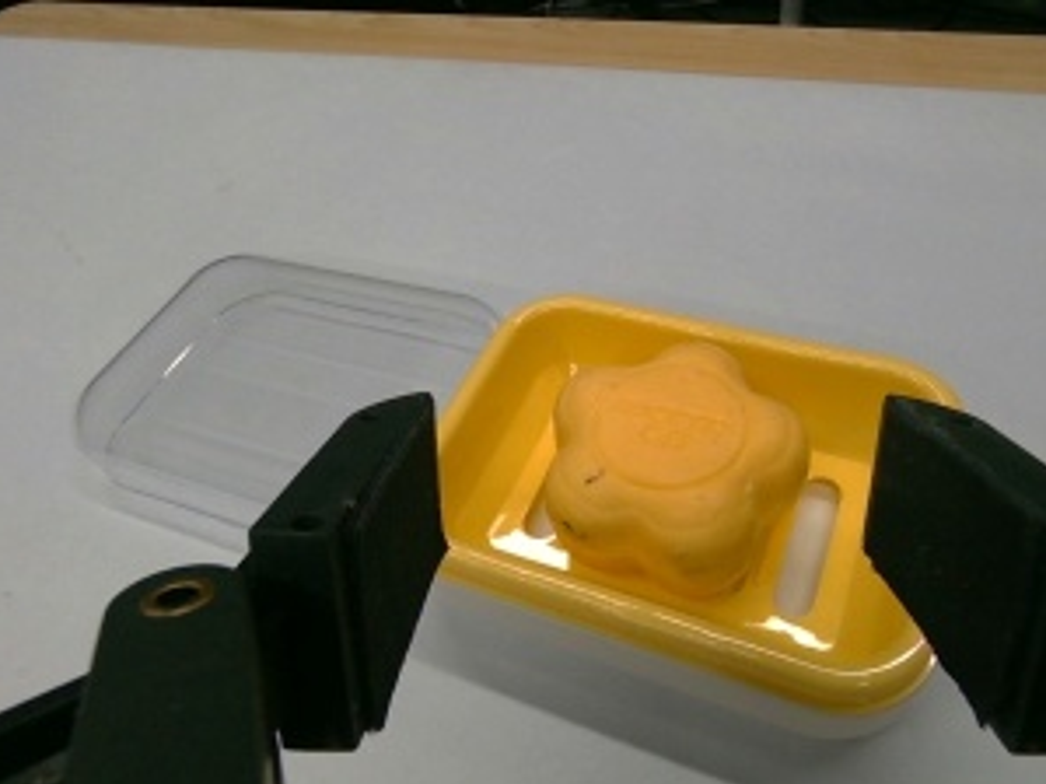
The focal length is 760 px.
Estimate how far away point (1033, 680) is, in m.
0.07
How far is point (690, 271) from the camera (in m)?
0.28
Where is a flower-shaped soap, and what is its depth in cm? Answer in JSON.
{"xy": [676, 460], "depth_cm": 17.4}
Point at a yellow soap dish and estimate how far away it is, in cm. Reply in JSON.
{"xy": [516, 393], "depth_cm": 22.4}
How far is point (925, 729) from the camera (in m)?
0.18
